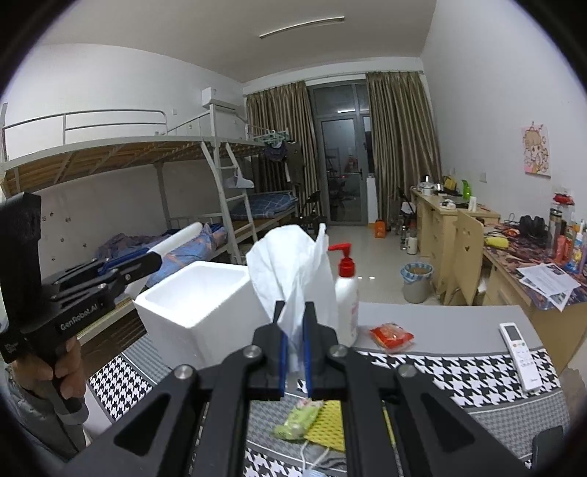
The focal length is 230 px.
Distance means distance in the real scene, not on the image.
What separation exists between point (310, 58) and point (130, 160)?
323.6cm

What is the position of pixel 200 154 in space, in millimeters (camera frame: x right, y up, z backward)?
(-1149, 1183, -2433)

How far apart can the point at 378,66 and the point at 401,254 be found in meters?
3.131

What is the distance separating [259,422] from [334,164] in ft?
12.910

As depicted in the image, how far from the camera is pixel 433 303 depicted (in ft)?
5.059

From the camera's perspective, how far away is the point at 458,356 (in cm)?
29.6

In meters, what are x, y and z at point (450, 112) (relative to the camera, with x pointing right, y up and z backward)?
(1.975, 1.734, -1.913)

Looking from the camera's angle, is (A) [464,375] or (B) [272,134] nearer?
(A) [464,375]

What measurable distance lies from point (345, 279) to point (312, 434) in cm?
23.8

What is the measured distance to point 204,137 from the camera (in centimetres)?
173.1

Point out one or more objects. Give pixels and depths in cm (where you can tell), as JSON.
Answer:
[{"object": "foam box", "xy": [198, 304]}, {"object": "cylinder", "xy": [176, 238], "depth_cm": 19.8}, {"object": "red snack packet", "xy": [392, 335], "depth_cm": 36.2}, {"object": "white remote", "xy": [521, 354]}, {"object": "crumpled white tissue", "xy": [290, 264], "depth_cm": 14.0}, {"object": "yellow cloth", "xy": [330, 422], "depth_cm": 22.0}]

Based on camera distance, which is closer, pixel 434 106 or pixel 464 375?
pixel 464 375

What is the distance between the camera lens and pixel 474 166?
162.4cm

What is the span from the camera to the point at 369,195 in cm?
355.8

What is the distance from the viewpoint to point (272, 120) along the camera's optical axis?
11.847ft

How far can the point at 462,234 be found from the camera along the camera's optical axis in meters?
0.944

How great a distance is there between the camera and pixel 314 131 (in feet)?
11.355

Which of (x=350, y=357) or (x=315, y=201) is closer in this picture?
(x=350, y=357)
